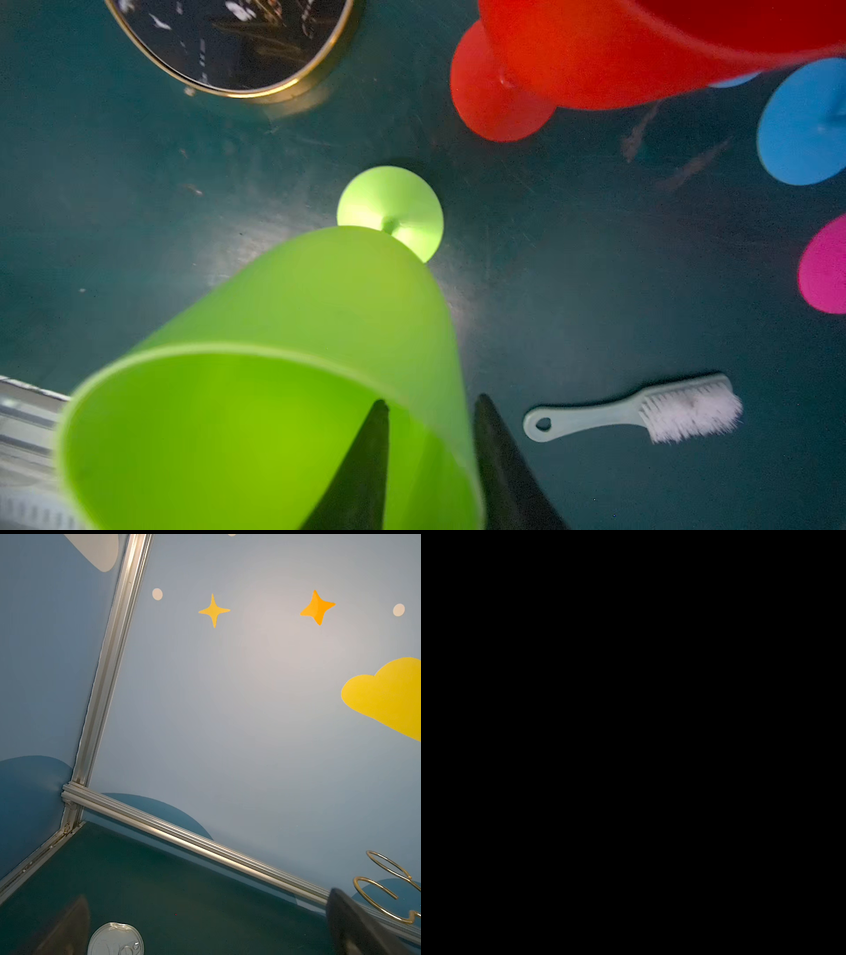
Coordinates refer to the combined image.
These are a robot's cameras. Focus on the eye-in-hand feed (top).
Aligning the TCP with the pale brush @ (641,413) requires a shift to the right.
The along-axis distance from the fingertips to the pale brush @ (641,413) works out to 3.7 inches.
